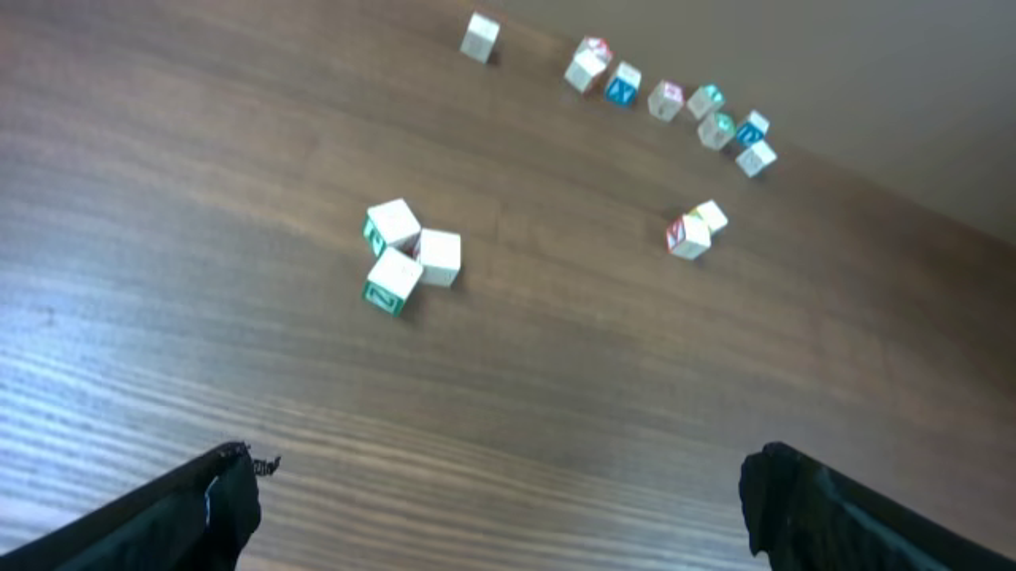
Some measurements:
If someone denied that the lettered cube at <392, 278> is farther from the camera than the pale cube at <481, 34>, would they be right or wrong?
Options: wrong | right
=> right
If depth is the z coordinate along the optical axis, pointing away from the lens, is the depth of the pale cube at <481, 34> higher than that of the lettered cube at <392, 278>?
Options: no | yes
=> yes
